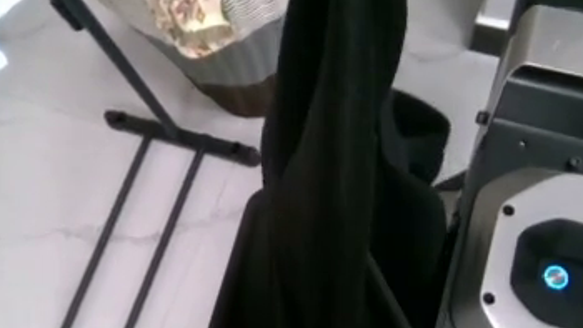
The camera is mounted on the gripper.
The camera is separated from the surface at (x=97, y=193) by 1236 mm.
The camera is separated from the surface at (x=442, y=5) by 1300 mm.
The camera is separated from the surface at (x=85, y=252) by 1178 mm.
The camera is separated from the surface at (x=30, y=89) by 1394 mm.
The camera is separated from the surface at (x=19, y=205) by 1254 mm.
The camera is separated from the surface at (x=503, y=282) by 344 mm.
